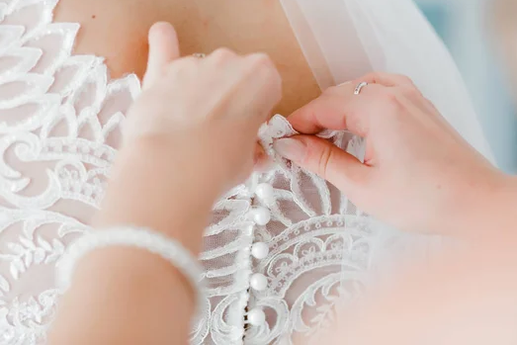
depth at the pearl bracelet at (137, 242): 42.7 cm
